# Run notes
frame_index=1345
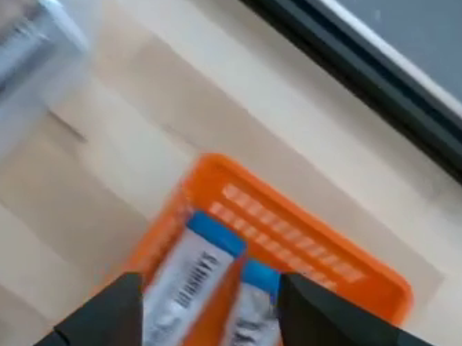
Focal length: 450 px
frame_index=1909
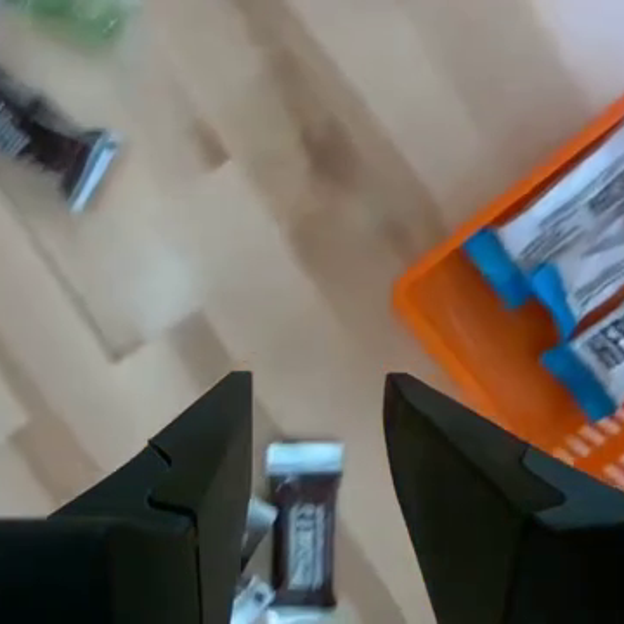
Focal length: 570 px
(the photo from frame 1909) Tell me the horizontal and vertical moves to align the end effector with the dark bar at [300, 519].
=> 3 millimetres left and 106 millimetres down should do it.
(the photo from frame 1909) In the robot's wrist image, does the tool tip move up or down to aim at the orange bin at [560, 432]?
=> Should be down.
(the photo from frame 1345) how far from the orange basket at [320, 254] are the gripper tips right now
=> Roughly 117 millimetres.
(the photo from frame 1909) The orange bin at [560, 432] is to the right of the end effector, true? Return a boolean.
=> true
